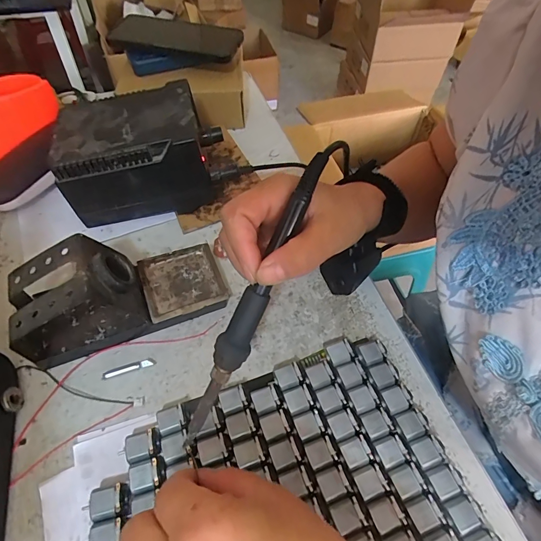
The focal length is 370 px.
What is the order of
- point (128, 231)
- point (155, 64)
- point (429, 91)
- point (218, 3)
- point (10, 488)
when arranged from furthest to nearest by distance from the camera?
point (218, 3)
point (429, 91)
point (155, 64)
point (128, 231)
point (10, 488)

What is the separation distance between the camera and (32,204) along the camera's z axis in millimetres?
409

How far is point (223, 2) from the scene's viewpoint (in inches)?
69.80

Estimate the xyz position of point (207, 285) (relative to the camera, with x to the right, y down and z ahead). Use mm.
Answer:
(-59, 14, 349)

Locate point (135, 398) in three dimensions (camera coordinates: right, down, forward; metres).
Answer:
(-0.107, 0.101, 0.294)

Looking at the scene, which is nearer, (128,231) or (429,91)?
(128,231)

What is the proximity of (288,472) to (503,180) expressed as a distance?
233 mm

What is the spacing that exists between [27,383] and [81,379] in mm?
44

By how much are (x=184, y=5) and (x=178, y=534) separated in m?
1.91

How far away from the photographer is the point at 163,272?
35.3cm

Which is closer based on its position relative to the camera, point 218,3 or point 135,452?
point 135,452

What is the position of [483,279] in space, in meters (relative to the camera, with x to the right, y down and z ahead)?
(0.134, 0.006, 0.233)

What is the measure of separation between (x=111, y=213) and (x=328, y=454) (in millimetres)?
305

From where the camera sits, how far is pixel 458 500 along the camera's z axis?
0.794ft

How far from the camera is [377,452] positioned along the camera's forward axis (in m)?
0.26

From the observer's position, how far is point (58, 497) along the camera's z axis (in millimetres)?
254

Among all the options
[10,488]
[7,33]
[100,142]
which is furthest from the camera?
[7,33]

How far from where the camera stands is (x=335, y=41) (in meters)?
2.39

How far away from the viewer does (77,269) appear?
0.912 feet

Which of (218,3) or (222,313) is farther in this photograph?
(218,3)

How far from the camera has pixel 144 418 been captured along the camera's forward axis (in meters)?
0.28

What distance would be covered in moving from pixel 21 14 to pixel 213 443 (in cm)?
114.1

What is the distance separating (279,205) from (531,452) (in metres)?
0.19
